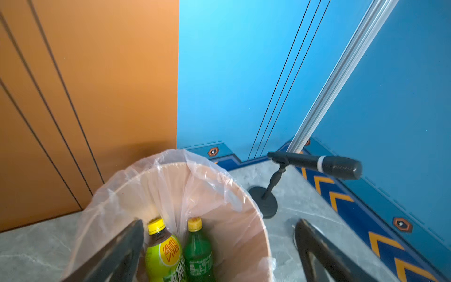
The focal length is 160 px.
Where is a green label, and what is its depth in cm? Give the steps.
Pixel: (163, 253)
Endpoints: (145, 260), (183, 258)
Size in the image = √((183 - 145)² + (260 - 258)²) = 38 px
Physical size ≈ 6.8 cm
Depth = focal length · physical size / size in the image = 160 · 6.8 / 38 = 28.6 cm
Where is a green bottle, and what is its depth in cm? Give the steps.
Pixel: (199, 253)
Endpoints: (184, 252), (212, 248)
Size in the image = √((212 - 184)² + (252 - 248)²) = 28 px
Physical size ≈ 5.7 cm
Depth = focal length · physical size / size in the image = 160 · 5.7 / 28 = 32.6 cm
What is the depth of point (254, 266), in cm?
20.9
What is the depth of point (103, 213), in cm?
20.0
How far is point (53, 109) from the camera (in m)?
0.296
